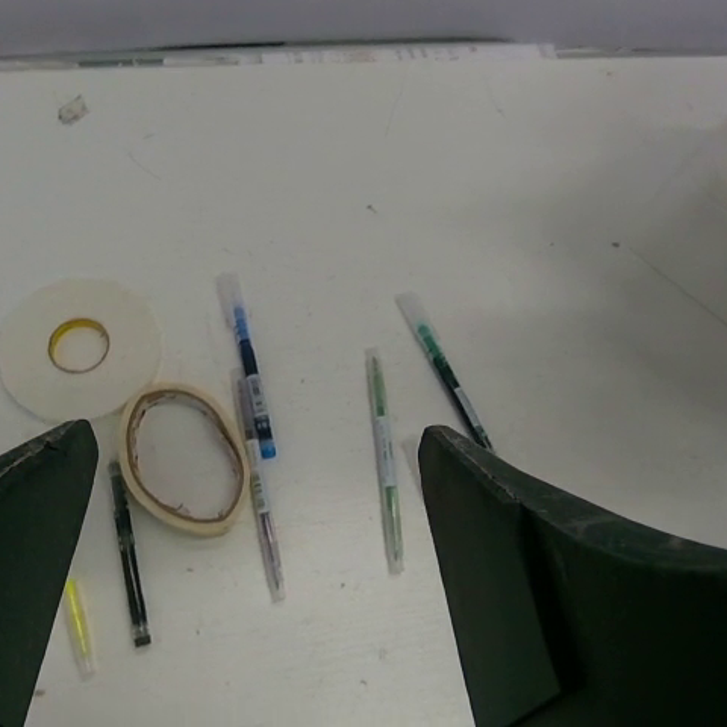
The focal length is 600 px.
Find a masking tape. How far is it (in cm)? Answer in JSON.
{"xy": [155, 394], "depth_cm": 39.7}
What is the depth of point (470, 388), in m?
0.428
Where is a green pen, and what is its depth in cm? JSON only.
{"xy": [376, 385], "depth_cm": 41.9}
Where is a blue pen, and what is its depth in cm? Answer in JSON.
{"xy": [229, 288], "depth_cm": 44.3}
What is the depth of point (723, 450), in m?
0.423
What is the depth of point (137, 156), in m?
0.488
